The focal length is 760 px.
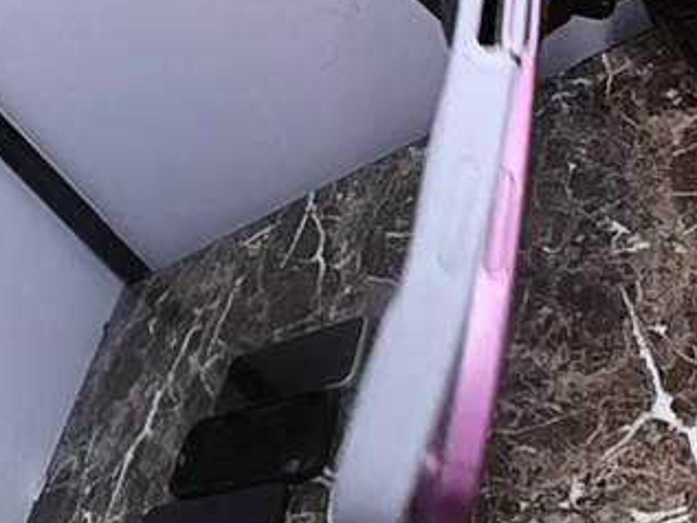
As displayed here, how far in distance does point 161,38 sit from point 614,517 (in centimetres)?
68.0

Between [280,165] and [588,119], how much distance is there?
1.320 feet

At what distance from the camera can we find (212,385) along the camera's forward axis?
0.659 m

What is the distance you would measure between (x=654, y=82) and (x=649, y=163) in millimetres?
113

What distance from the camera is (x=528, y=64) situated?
0.419ft

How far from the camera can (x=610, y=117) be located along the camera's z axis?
0.609m

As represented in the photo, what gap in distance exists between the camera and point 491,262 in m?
0.121

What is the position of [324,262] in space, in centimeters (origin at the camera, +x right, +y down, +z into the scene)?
(-2.3, 0.1, 70.0)

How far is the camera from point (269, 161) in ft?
2.965

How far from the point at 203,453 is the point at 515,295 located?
0.272 metres

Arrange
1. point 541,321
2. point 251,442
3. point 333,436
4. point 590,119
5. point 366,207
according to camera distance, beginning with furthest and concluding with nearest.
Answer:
point 366,207
point 590,119
point 251,442
point 333,436
point 541,321

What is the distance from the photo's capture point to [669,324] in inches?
16.81

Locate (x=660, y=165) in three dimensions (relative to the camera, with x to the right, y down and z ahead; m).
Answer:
(0.233, -0.073, 0.530)

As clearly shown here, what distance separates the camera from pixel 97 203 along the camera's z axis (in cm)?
96.6

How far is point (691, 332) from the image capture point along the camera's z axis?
412 mm

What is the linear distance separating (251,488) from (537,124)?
0.401m

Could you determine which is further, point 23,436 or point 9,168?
point 9,168

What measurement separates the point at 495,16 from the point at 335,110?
28.80 inches

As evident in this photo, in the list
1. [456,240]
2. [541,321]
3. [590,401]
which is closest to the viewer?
[456,240]

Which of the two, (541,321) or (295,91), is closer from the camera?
(541,321)

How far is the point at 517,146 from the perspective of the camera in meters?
0.126

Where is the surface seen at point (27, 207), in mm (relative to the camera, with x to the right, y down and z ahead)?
(-404, -73, 894)

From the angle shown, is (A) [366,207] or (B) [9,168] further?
(B) [9,168]
